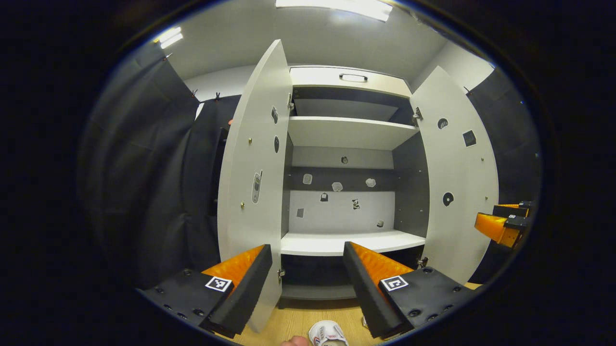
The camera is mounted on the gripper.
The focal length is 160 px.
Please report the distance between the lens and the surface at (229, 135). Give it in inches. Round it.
~6 inches.
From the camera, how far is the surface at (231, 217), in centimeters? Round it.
~14 centimeters.
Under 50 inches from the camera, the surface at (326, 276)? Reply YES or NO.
YES.
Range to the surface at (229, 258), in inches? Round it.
~5 inches.
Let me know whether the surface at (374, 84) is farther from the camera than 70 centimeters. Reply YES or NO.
NO.
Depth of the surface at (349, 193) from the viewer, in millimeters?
~656 millimeters.
